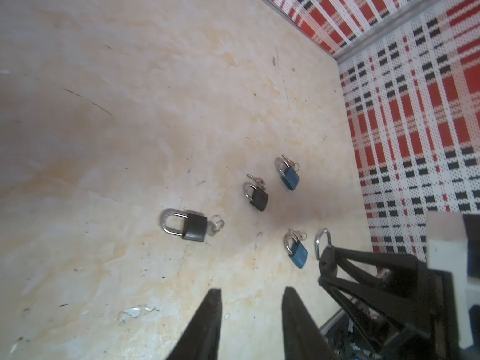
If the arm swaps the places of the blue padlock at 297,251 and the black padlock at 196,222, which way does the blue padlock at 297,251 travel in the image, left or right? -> Left
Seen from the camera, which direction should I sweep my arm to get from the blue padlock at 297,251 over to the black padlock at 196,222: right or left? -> Left
